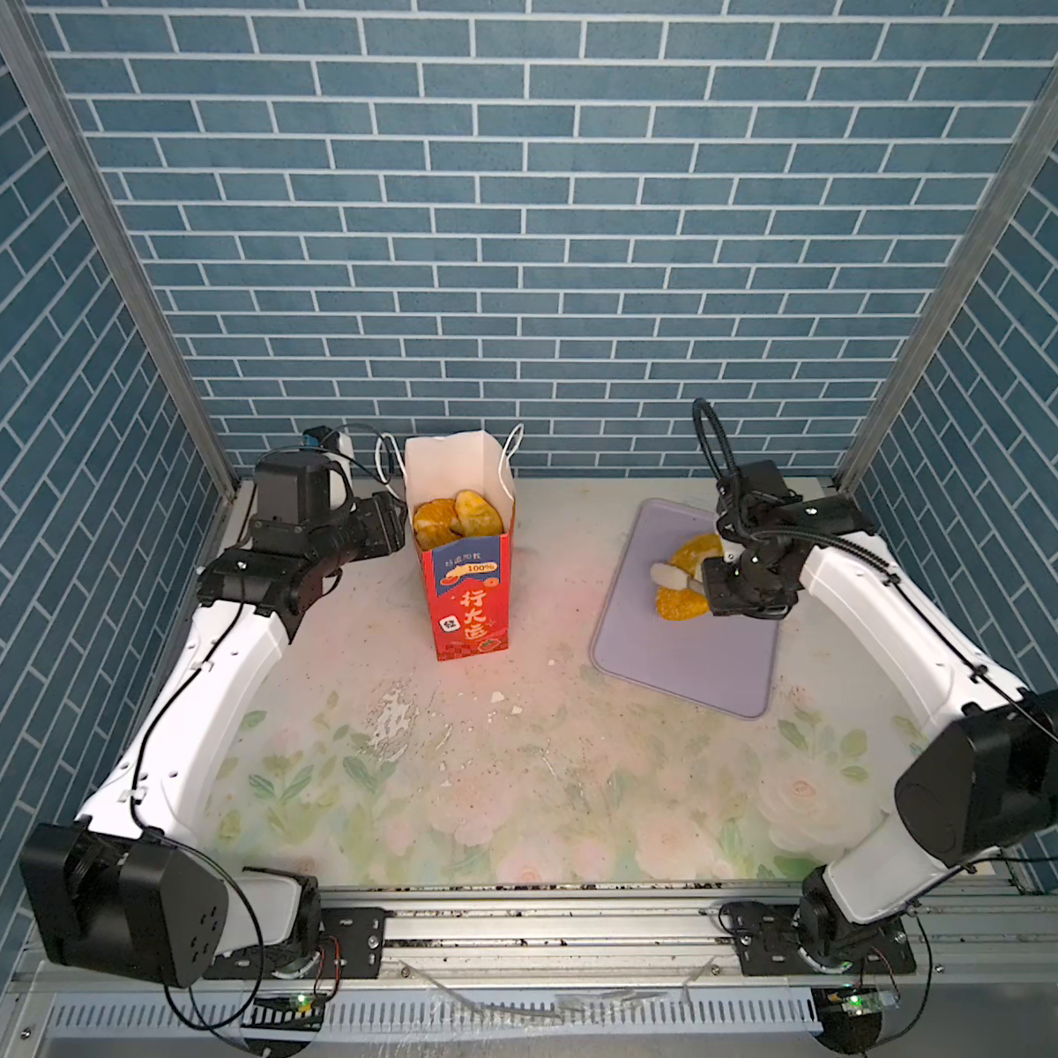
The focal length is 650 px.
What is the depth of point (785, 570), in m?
0.615
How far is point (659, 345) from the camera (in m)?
1.059
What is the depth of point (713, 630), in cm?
102.6
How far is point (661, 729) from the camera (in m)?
0.930
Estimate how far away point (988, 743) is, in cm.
43.5
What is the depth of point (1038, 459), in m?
0.821
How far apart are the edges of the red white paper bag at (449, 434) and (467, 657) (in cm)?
33.1
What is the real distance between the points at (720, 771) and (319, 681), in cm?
59.3
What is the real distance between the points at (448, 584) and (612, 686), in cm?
30.7
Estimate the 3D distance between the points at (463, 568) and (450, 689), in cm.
22.7
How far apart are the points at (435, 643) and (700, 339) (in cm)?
64.4
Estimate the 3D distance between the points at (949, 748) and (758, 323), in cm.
75.8
